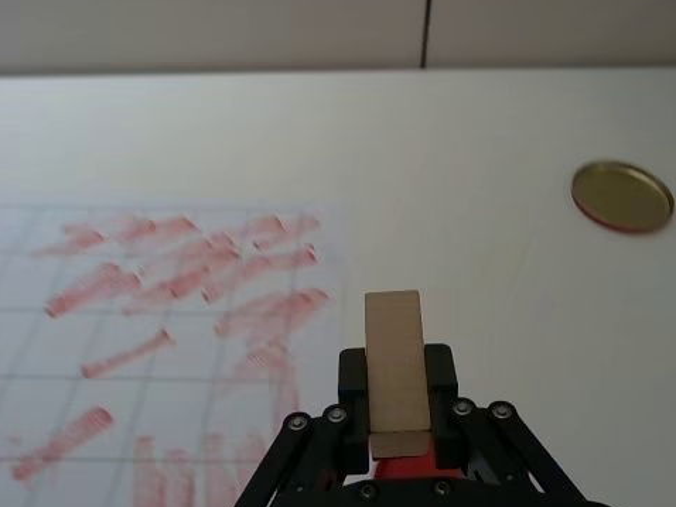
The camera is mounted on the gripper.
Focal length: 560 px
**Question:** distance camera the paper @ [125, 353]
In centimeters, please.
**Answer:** 28.0 centimeters from the camera.

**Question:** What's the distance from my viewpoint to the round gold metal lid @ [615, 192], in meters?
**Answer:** 0.370 meters from the camera.

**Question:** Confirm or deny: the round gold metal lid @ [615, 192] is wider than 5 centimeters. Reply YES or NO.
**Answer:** YES

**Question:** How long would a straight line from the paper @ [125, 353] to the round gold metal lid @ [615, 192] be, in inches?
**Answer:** It comes to 12.3 inches.

